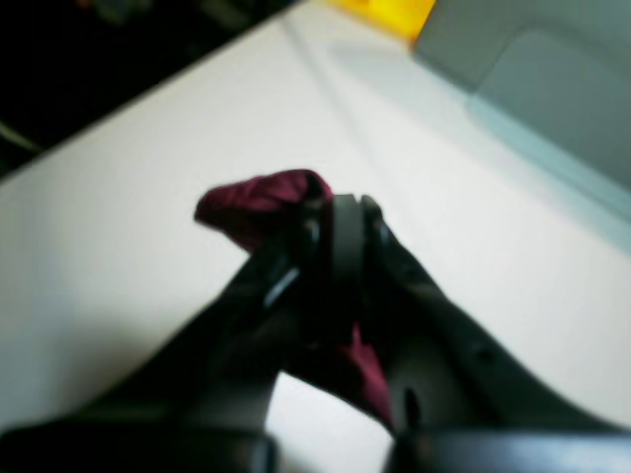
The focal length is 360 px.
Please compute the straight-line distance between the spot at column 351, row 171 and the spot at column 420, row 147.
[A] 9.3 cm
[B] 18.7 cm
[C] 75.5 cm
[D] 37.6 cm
[A] 9.3 cm
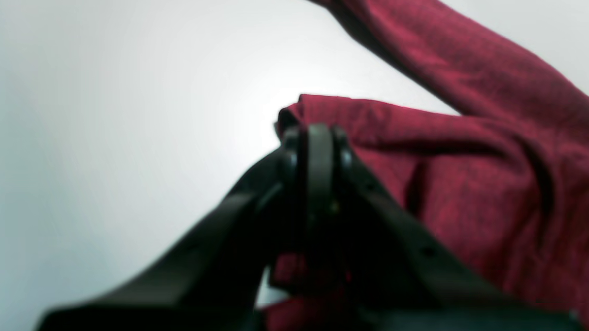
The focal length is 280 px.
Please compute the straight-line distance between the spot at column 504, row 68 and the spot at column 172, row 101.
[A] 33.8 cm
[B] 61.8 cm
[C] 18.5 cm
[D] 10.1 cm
[C] 18.5 cm
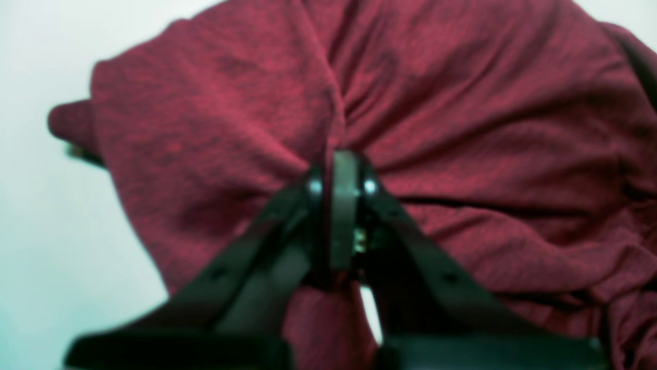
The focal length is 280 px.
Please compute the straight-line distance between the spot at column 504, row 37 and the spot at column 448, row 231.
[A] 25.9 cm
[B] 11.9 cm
[B] 11.9 cm
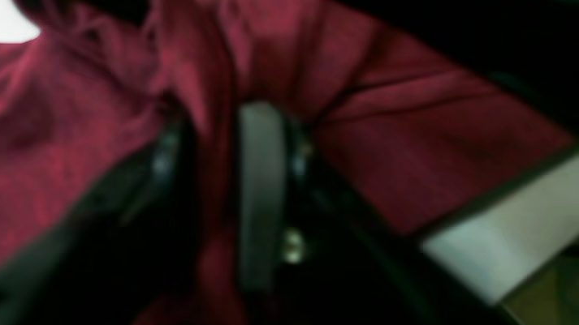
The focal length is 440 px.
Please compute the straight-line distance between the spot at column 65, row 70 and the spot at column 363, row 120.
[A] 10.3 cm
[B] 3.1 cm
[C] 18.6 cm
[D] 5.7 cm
[A] 10.3 cm
